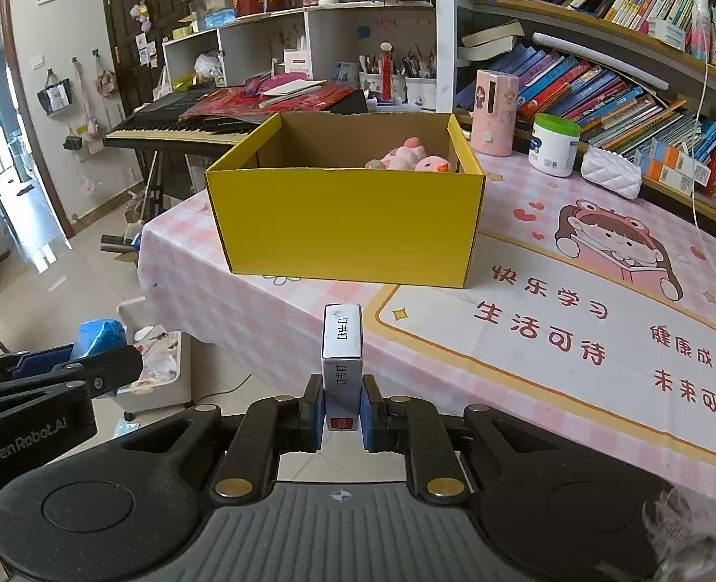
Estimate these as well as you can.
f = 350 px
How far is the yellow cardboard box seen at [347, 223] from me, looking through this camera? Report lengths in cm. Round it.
31cm
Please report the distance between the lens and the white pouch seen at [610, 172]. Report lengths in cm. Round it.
52cm
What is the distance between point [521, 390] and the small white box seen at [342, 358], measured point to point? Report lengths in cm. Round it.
20cm
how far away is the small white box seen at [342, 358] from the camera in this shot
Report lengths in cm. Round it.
12cm
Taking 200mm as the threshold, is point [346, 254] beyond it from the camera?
yes
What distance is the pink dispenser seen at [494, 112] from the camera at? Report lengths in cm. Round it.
58cm
